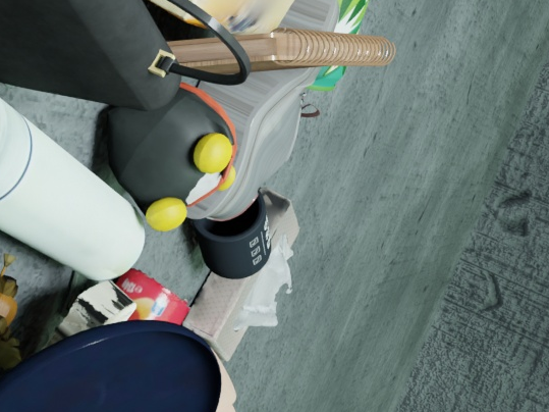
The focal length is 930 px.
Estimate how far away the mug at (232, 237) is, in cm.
92.2
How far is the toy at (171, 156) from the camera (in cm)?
71.8
